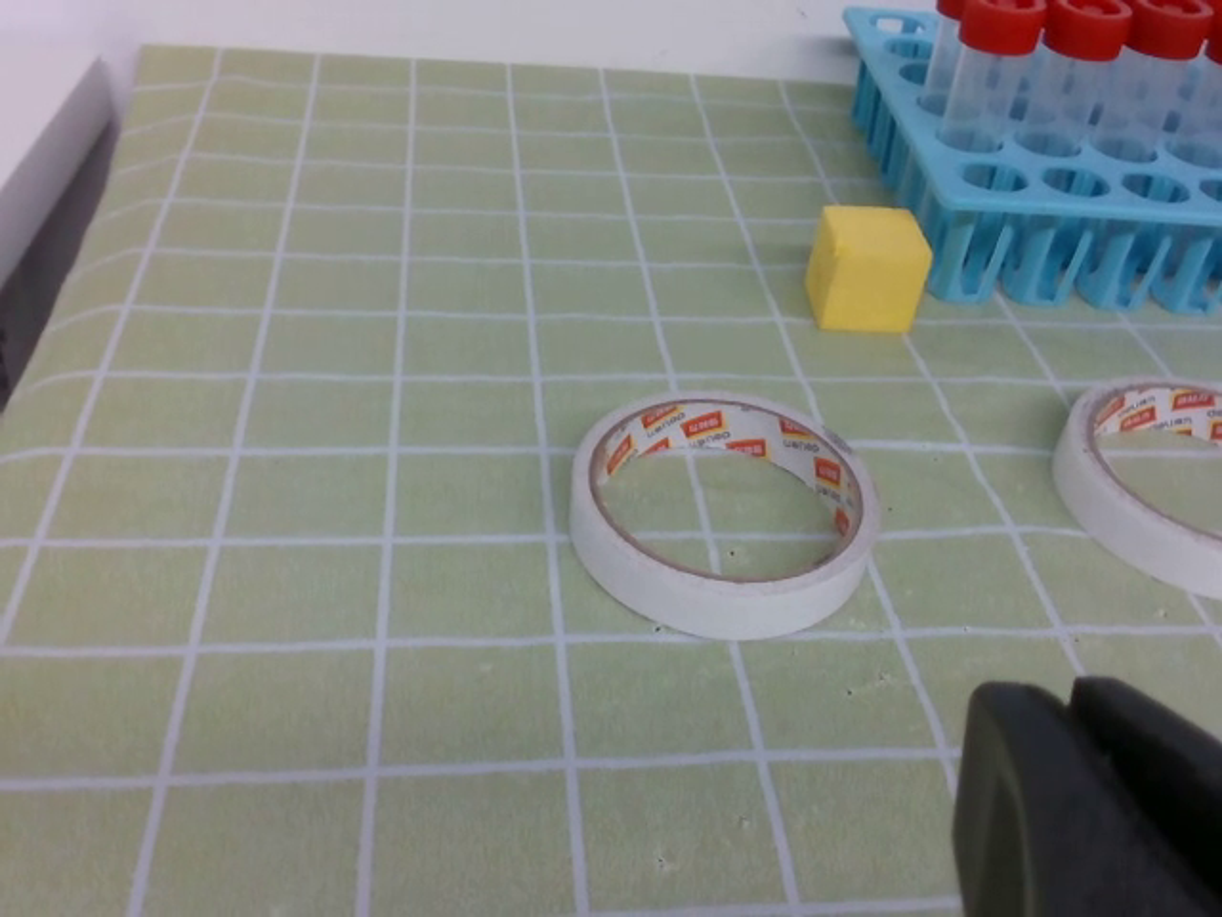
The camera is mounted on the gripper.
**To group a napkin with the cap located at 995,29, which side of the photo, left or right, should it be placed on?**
Right

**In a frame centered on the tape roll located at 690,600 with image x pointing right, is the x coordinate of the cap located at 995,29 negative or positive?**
Positive

